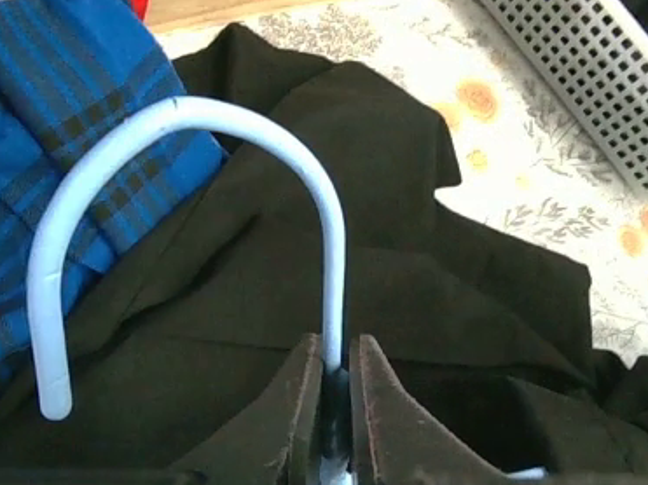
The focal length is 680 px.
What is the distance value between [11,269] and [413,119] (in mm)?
197

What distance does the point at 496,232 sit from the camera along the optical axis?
1.315 feet

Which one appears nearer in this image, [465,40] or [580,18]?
[580,18]

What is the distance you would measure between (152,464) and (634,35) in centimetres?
39.0

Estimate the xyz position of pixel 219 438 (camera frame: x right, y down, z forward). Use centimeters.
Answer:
(-1.4, 2.6, 8.8)

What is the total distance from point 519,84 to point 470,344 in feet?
0.874

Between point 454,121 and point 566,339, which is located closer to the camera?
point 566,339

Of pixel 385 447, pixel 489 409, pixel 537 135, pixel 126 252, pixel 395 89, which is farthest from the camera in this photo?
pixel 537 135

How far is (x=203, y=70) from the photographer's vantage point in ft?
1.328

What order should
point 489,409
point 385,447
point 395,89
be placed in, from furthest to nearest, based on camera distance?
point 395,89 → point 489,409 → point 385,447

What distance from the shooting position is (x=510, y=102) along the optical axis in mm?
519

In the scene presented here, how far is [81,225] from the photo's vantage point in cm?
25.7

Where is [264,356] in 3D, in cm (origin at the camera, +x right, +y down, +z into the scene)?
(-2.4, 4.7, 27.9)

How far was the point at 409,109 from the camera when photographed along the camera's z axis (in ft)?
1.152

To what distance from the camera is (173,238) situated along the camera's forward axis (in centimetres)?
27.0

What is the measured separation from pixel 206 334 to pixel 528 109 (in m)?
0.359

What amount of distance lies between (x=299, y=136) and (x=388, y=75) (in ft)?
0.621

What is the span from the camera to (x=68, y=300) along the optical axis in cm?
26.1

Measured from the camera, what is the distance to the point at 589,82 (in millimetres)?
501

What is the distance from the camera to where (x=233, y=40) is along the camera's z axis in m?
0.408

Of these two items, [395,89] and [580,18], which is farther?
[580,18]

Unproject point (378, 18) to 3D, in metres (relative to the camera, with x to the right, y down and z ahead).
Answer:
(0.040, -0.163, 0.496)

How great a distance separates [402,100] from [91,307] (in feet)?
0.632
